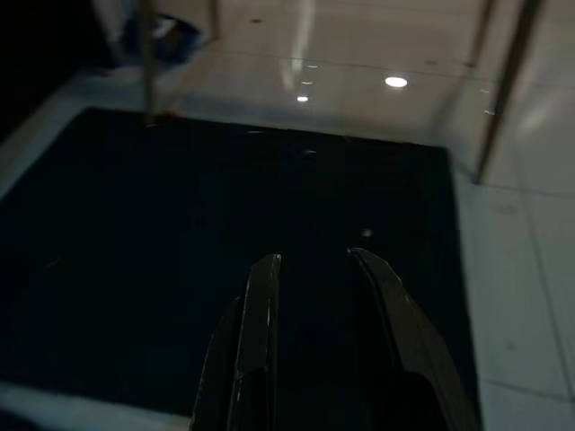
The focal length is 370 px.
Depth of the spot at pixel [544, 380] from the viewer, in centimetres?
About 77.9 centimeters
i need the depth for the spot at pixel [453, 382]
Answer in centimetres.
About 6.4 centimeters
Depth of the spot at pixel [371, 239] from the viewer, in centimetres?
About 96.1 centimeters
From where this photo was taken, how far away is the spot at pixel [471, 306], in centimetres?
About 86.5 centimeters
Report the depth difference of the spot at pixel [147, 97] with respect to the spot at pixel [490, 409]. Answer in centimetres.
About 43.2 centimeters
